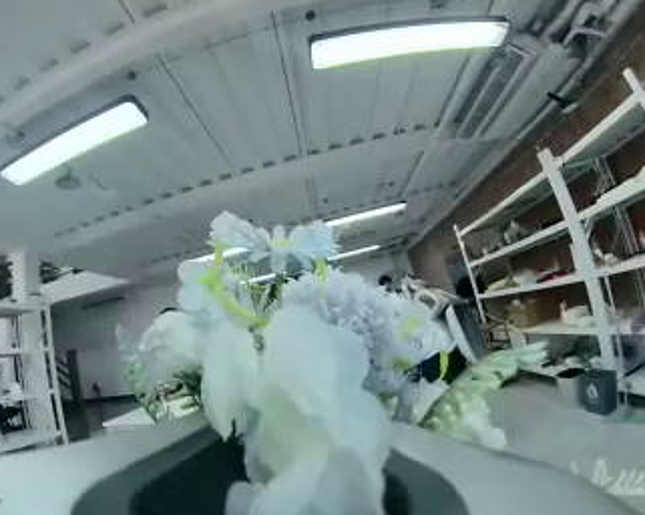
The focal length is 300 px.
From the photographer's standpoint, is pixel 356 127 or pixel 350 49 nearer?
pixel 350 49

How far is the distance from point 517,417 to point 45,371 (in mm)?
4542

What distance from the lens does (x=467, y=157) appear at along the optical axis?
4.070m

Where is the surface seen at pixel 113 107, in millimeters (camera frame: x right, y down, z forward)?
(-1111, -829, 1320)

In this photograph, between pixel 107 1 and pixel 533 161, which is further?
pixel 533 161

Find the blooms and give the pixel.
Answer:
(290, 357)

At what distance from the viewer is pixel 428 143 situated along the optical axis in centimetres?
325.7

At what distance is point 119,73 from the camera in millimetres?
1452

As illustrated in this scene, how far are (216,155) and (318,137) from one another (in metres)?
1.014

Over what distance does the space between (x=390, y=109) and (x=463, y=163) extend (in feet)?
6.870

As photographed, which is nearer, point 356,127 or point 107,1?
point 107,1

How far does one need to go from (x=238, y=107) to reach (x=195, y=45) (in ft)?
2.244

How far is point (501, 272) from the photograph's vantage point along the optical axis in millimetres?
3943

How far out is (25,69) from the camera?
108.1 centimetres

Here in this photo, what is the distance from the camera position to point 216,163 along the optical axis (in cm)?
283.0

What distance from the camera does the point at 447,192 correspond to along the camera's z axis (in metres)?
5.122

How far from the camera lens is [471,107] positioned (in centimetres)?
261.1

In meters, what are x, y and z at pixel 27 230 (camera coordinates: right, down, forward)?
(-3.415, -0.332, 2.573)
